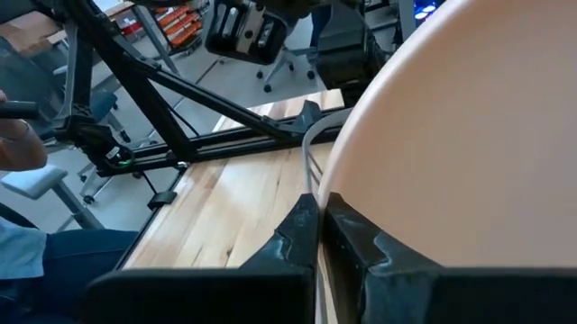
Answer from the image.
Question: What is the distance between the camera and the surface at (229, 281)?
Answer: roughly 34 millimeters

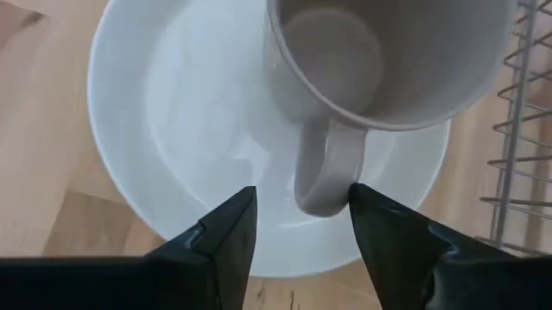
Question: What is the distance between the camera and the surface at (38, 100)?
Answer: roughly 173 millimeters

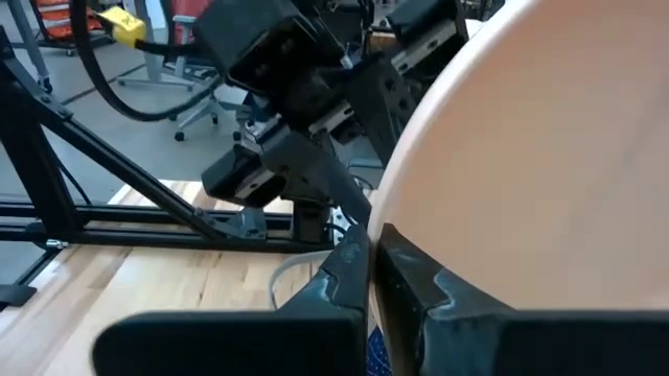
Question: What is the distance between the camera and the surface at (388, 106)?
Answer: roughly 182 millimeters

